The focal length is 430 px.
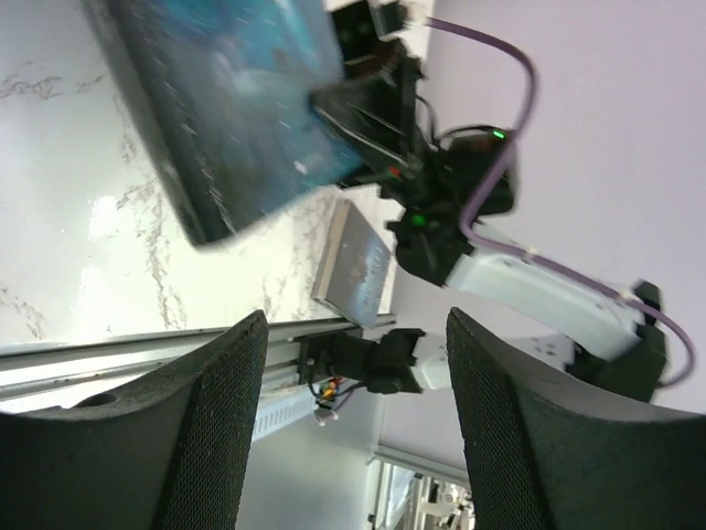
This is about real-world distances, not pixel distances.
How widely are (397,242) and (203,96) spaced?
0.875ft

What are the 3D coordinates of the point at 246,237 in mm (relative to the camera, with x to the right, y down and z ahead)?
(-117, -29, 447)

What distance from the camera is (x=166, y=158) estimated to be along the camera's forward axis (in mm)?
165

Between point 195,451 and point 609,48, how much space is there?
0.984m

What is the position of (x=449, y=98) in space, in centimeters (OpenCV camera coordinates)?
(19.2, -35.6, 91.6)

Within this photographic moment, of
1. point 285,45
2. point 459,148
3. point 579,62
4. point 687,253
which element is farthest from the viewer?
point 579,62

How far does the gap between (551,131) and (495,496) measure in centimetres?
87.4

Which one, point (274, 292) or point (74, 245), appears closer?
point (74, 245)

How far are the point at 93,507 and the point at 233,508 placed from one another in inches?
2.34

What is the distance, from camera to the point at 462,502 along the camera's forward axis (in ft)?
4.474

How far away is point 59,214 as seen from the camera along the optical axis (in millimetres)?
273

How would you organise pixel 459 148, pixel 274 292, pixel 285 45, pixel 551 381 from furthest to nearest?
1. pixel 274 292
2. pixel 459 148
3. pixel 285 45
4. pixel 551 381

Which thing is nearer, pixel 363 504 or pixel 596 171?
pixel 596 171

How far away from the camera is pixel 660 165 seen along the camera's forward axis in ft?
2.510

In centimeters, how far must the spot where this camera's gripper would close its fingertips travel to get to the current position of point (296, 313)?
42.0

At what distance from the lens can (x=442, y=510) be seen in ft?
4.548

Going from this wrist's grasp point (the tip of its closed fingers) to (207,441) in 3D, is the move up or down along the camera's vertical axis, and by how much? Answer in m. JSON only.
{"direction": "down", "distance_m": 0.019}

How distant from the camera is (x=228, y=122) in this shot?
18.0 centimetres

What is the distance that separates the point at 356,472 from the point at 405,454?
12.6 cm

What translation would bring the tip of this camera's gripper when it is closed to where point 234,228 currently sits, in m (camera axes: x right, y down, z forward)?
(-0.049, -0.034, 0.027)

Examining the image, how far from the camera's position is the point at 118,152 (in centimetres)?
30.5

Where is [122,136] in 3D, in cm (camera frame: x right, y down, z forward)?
(-16.9, -9.3, 30.6)

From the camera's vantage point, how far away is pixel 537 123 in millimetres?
847

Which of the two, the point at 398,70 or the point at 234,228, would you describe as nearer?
the point at 234,228

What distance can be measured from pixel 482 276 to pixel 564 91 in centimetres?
61.1

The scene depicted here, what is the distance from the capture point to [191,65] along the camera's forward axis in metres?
0.166

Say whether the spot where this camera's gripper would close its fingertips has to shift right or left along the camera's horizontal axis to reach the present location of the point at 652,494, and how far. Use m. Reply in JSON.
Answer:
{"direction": "right", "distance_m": 0.036}
